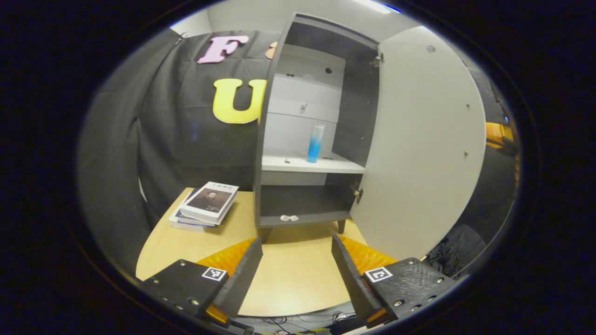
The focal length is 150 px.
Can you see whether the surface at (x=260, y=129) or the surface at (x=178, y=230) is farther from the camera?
the surface at (x=178, y=230)
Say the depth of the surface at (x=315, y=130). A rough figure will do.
45cm
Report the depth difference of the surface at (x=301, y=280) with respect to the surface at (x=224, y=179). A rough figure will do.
-47cm
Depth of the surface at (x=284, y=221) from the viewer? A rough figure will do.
47cm
